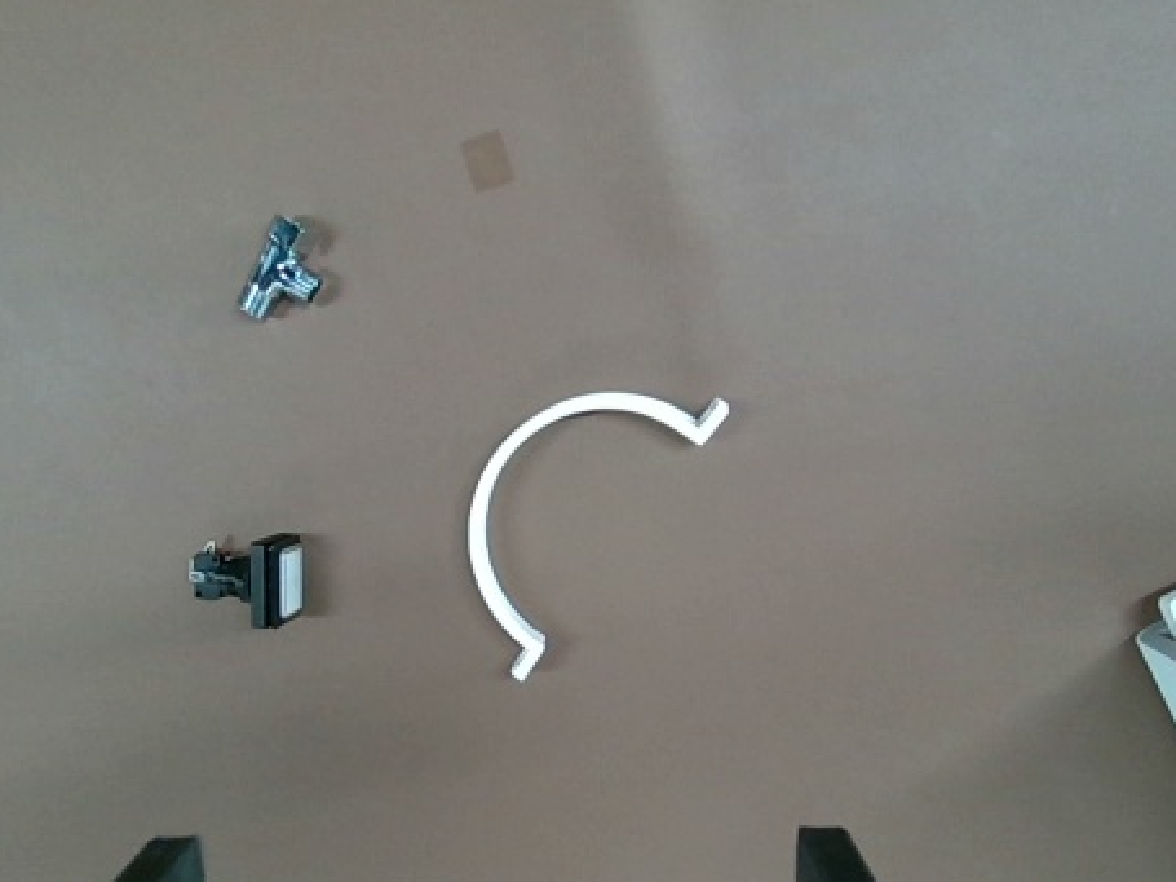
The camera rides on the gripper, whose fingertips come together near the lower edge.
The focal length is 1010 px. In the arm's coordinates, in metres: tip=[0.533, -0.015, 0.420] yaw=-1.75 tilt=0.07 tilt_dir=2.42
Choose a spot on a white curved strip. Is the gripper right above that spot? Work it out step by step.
White curved strip: pixel (696, 425)
Spot straight below the gripper: (576, 475)
Offset right in the image: about 0.069 m
Offset up in the image: about 0.029 m
Image right, in the arm's axes = (cos(yaw), sin(yaw)) = (cos(-1.75), sin(-1.75)) = (-0.178, -0.984)
Image up, in the arm's axes = (-sin(yaw), cos(yaw)) = (0.984, -0.178)
Move = offset right * image right + offset up * image up = 0.069 * (-0.178, -0.984) + 0.029 * (0.984, -0.178) = (0.016, -0.073) m
Target = tip + move = (0.533, -0.015) + (0.016, -0.073) = (0.549, -0.088) m
Length of the move = sqrt(0.016^2 + (-0.073)^2) = 0.075 m
Lined up (within 0.02 m)? 0.075 >= 0.02, so no
